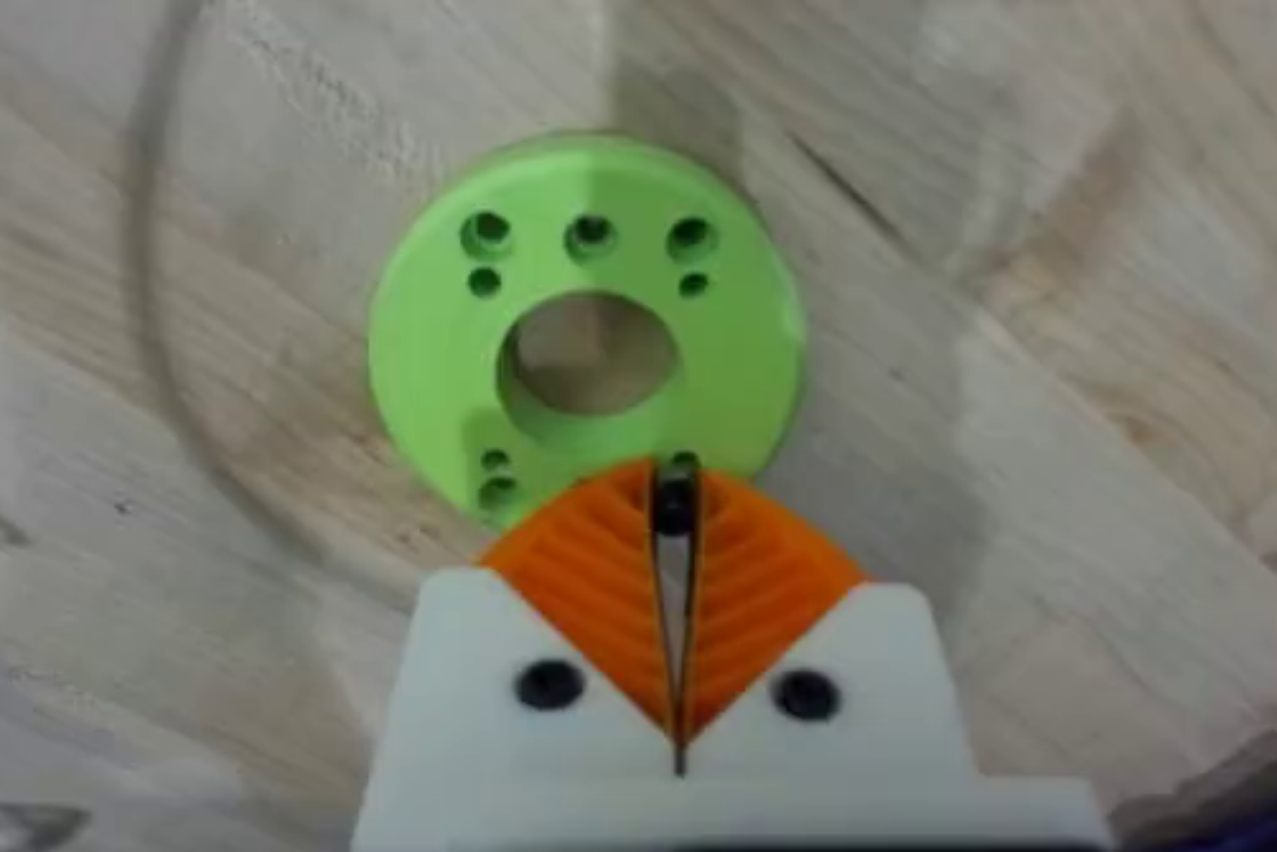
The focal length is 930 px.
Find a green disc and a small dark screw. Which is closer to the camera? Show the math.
Green disc: pixel (583, 214), depth: about 17.1 cm
Small dark screw: pixel (550, 685), depth: about 14.5 cm
Depths: 14.5 < 17.1
Closer: small dark screw
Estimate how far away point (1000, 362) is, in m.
0.21
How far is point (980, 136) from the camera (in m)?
0.18
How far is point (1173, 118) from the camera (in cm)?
18.4
